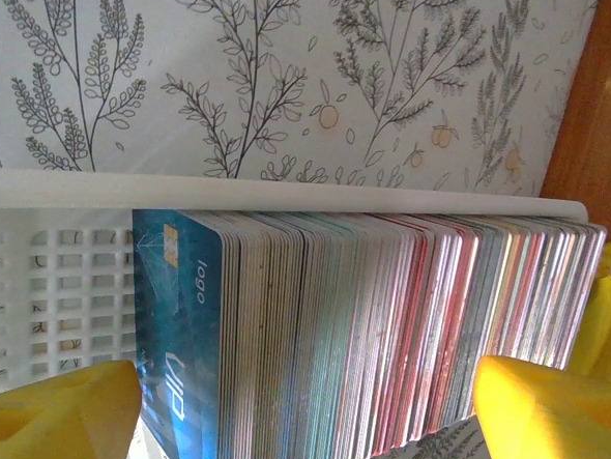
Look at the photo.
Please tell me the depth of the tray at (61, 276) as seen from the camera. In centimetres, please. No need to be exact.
roughly 12 cm
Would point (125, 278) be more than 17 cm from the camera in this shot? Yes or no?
no
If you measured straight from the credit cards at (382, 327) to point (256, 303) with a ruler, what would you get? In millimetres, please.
roughly 46 mm
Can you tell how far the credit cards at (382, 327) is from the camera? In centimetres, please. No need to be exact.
roughly 13 cm
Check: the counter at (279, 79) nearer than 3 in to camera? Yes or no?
no
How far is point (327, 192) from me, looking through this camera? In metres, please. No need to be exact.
roughly 0.12 m
